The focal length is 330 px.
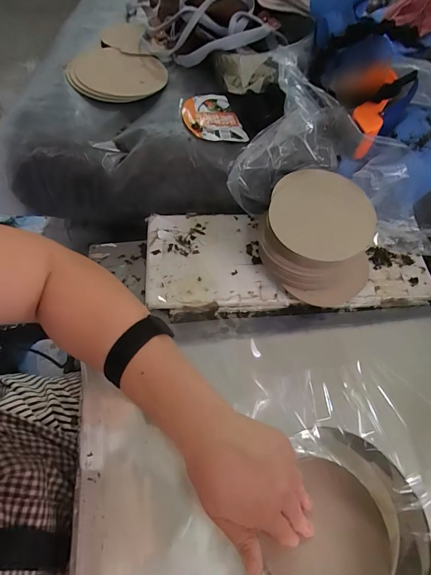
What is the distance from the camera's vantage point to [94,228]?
64.1cm

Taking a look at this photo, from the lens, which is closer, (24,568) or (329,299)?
(24,568)

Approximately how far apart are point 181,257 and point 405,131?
0.43m

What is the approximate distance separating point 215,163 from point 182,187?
6.8 centimetres

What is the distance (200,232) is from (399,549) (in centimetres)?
47.1

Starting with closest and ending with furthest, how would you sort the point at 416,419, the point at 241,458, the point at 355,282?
the point at 241,458 → the point at 416,419 → the point at 355,282

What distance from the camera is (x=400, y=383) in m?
0.45

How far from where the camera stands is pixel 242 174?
510 mm

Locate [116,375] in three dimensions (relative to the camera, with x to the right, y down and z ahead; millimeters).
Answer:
(-99, 87, 328)

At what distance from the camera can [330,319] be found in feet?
1.68

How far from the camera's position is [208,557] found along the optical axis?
13.95 inches

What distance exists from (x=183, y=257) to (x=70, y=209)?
0.766 feet

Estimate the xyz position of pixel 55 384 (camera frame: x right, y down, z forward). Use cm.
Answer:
(-23.0, 13.9, 47.5)

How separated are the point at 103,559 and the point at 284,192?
0.49 m

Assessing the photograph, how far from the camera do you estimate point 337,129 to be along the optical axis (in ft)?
1.67

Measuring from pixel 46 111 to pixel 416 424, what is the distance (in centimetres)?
71.1

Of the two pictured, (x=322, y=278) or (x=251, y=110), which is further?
(x=251, y=110)

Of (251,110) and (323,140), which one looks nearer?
(323,140)

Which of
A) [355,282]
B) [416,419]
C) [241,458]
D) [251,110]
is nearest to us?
[241,458]

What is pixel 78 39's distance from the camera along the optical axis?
2.204 feet

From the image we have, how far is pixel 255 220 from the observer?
56.5 cm

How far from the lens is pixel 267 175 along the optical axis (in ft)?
1.68

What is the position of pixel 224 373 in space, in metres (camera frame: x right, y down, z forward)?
(0.012, 0.114, 0.437)
